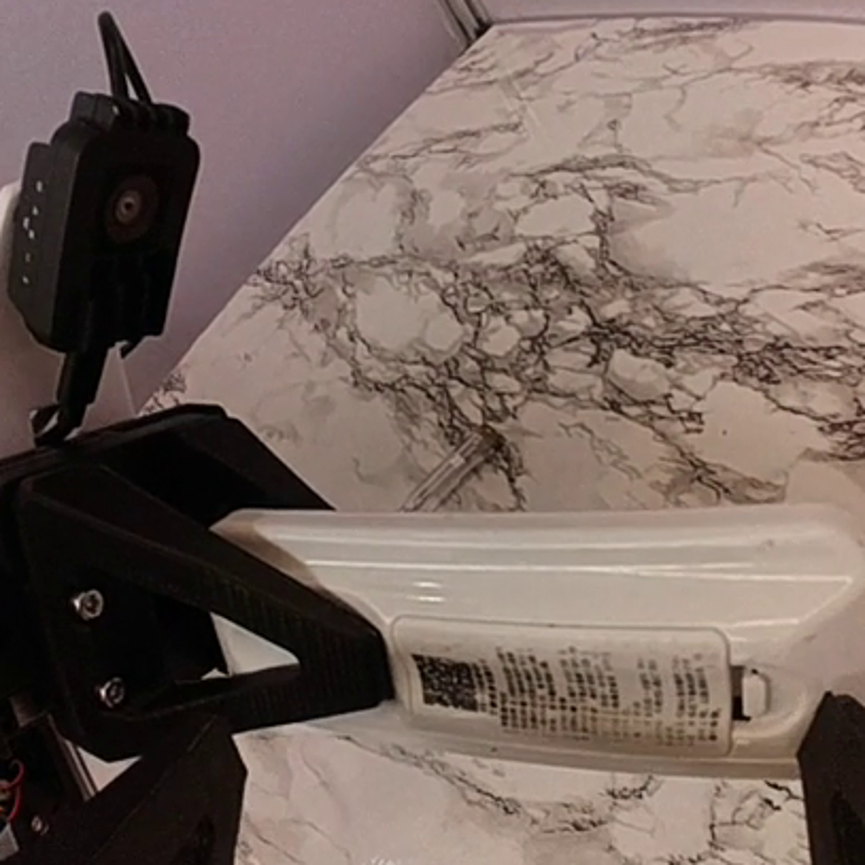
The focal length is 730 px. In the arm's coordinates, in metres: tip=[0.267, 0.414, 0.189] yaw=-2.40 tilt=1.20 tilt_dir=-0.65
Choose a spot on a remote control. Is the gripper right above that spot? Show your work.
Remote control: pixel (568, 617)
Where the gripper would land: (581, 774)
Offset right in the image ≈ 0.007 m
Offset up in the image ≈ 0.021 m
Image right, in the arm's axes = (cos(yaw), sin(yaw)) = (cos(-2.40), sin(-2.40)) = (-0.737, -0.675)
Image up, in the arm's axes = (-sin(yaw), cos(yaw)) = (0.675, -0.737)
Move = offset right × image right + offset up × image up = 0.007 × (-0.737, -0.675) + 0.021 × (0.675, -0.737) = (0.009, -0.020) m
Goal = tip + move = (0.267, 0.414) + (0.009, -0.020) = (0.276, 0.394) m
Distance to move = √(0.009² + (-0.020)²) = 0.022 m
Lined up (within 0.02 m)? 0.022 ≥ 0.02, so no
